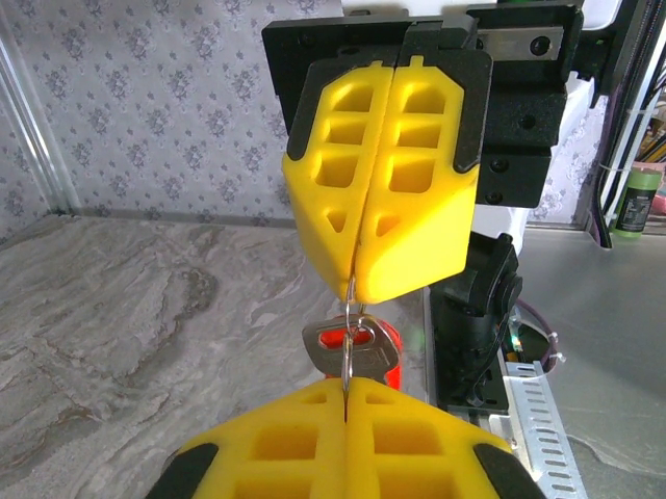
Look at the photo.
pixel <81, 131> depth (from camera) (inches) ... 30.3
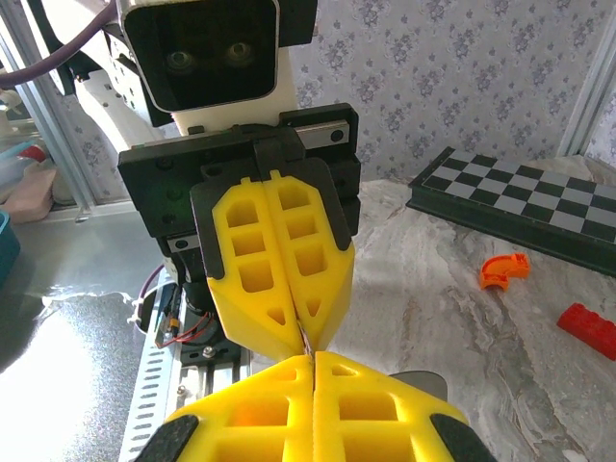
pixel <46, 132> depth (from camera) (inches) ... 24.8
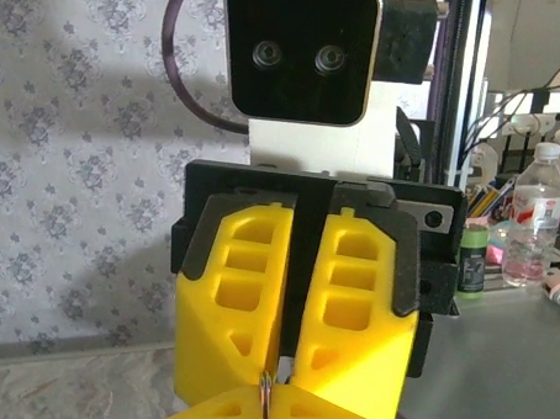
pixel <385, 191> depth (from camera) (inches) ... 6.0
